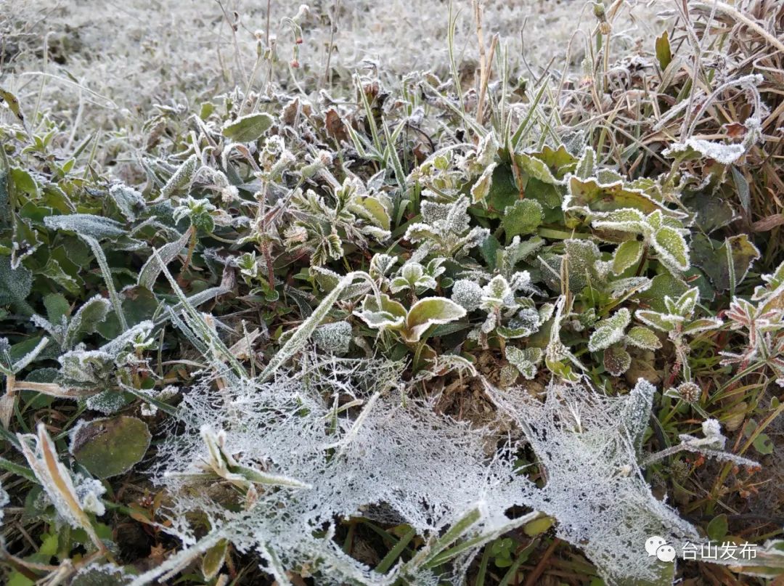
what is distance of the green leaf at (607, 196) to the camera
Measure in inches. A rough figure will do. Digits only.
17
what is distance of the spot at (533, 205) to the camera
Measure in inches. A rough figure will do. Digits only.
18
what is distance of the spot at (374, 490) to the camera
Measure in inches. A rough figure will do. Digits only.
14
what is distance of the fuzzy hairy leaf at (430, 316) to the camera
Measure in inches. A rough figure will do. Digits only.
16
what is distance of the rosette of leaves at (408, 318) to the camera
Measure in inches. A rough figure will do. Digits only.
16
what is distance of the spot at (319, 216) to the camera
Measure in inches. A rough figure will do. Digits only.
18
